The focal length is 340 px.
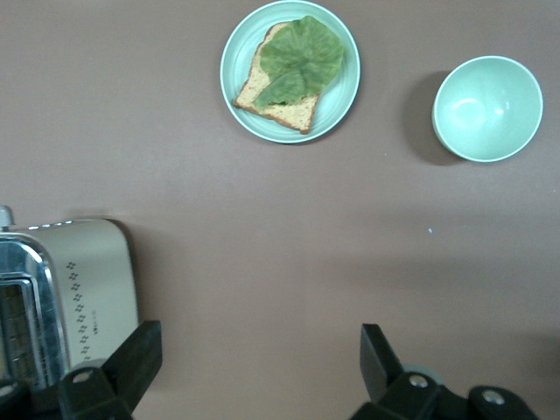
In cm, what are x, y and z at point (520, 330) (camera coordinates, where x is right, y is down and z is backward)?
(35.9, 17.6, -50.8)

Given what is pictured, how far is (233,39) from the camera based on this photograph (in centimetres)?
48.4

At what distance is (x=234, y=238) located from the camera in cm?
53.2

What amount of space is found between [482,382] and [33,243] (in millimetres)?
647

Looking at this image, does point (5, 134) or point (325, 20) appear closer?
point (325, 20)

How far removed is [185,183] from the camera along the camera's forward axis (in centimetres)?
53.1

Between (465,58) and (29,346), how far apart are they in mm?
681

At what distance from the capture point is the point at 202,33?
508 millimetres

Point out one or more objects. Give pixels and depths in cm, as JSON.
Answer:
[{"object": "toaster", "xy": [61, 293], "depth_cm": 38.4}]

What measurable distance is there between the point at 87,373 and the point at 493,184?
1.782 ft

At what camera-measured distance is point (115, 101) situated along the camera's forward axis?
528 millimetres

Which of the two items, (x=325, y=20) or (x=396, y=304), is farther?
(x=396, y=304)

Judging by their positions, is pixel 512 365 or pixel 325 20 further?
pixel 512 365

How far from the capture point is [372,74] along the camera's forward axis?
49.4 centimetres

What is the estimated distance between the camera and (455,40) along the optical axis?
48.1 centimetres

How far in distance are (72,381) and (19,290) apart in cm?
36.7

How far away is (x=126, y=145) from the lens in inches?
20.97

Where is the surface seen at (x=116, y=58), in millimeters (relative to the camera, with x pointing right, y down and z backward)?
(-257, -241, -521)
